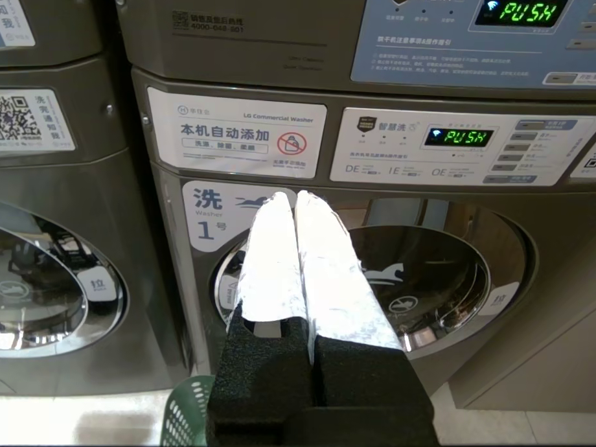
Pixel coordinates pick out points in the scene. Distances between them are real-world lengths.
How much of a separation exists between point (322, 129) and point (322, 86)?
0.053m

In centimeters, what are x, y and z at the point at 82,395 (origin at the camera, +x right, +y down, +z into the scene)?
(-60.1, 48.0, 113.1)

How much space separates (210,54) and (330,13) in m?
0.117

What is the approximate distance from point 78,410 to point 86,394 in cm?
4.8

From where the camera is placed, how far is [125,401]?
1152 millimetres

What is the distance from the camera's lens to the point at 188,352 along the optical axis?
3.607ft

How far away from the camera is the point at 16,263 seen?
2.241ft

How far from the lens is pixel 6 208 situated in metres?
0.568

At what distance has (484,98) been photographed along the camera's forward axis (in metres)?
0.452

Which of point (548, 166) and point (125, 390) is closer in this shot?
point (548, 166)

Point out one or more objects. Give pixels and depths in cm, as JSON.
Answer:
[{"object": "laundry basket", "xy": [184, 412], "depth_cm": 97.4}]

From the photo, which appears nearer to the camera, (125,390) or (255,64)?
(255,64)

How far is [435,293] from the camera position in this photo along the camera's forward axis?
2.712 ft

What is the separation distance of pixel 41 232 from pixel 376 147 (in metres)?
0.509

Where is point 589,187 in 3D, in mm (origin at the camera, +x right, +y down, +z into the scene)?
(381, -47, 593)

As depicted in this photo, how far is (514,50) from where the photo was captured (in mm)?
411

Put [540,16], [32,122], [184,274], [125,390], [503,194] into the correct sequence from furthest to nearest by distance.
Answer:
[125,390]
[184,274]
[503,194]
[32,122]
[540,16]

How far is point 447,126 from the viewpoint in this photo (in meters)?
0.475
